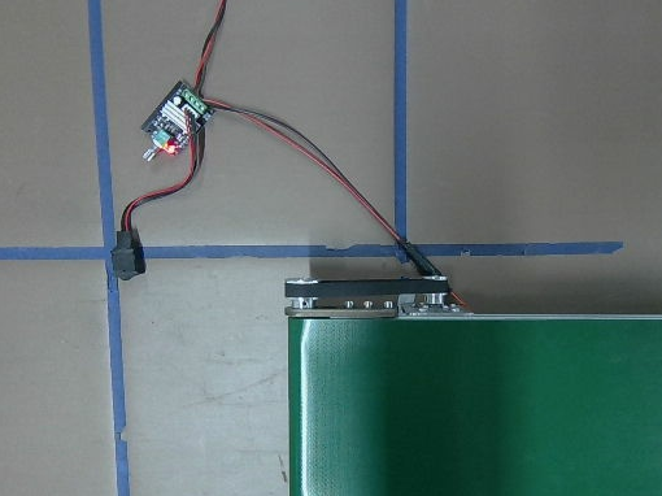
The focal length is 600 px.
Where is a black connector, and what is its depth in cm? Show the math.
Position in the image: (129, 256)
Endpoints: (124, 232), (130, 278)
Apparent size = √((130 - 124)² + (278 - 232)²) = 46 px
Physical size ≈ 3.7 cm
Distance = focal length · physical size / apparent size = 600 · 3.7 / 46 = 48.3 cm
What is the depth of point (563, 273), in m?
0.504
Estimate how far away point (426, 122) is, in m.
0.486
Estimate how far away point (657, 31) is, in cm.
48.3
